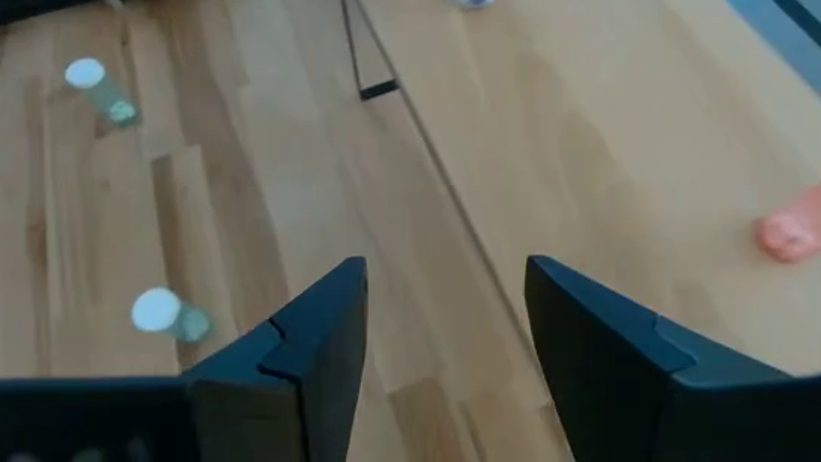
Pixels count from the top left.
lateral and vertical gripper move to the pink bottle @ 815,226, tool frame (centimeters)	right by 15.2; down by 2.5
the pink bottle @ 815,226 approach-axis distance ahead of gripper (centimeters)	8.1
